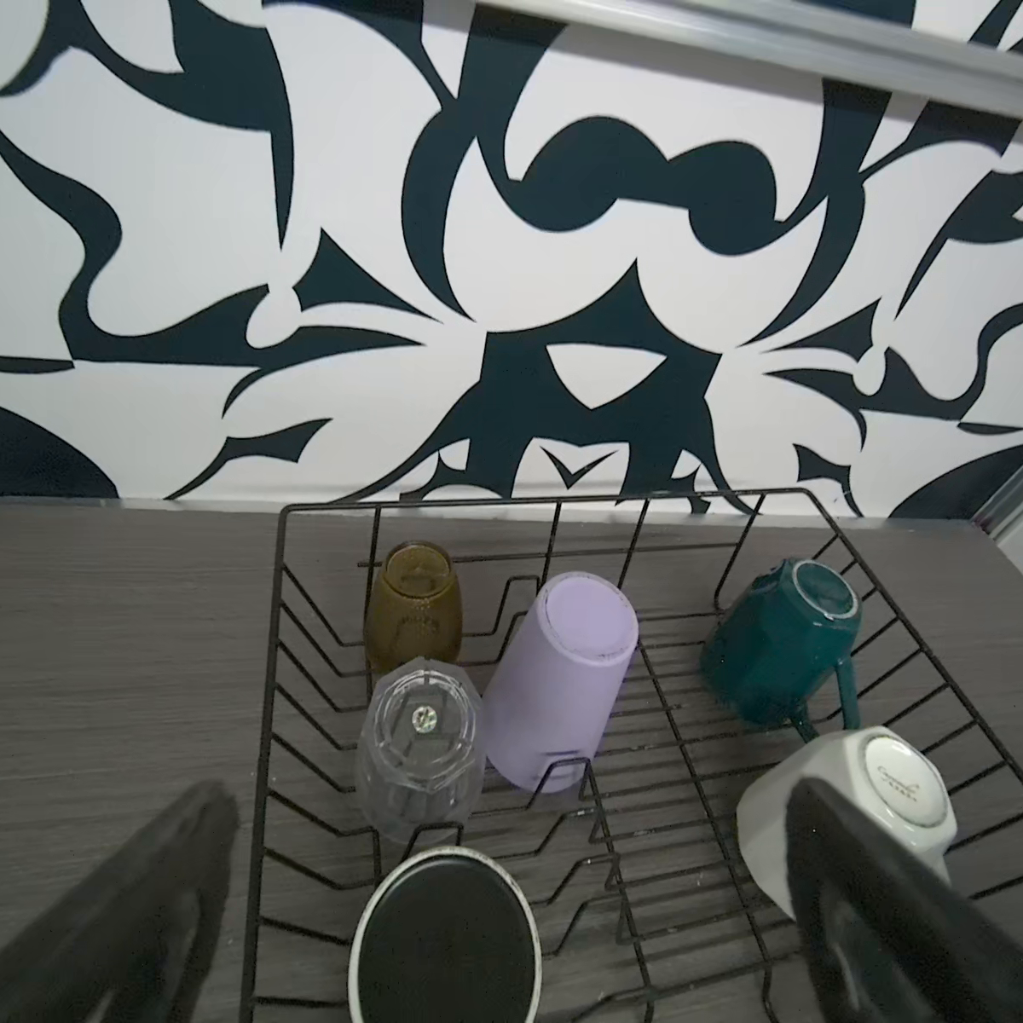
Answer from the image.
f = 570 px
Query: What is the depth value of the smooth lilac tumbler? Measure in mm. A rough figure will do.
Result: 321
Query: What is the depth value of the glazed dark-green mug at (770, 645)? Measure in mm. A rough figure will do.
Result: 410
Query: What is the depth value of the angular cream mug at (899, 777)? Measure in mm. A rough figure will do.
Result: 317
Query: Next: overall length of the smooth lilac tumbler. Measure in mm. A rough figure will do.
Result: 147
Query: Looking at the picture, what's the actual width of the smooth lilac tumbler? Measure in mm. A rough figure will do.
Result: 69
